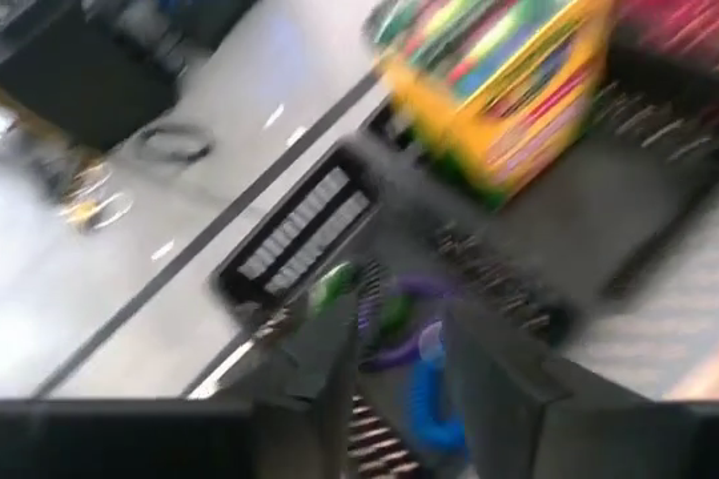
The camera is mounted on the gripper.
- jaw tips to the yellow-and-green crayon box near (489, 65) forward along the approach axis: 3.2 inches.
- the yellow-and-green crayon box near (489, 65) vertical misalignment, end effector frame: 2.5 inches up.
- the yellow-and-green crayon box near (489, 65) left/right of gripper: Right.
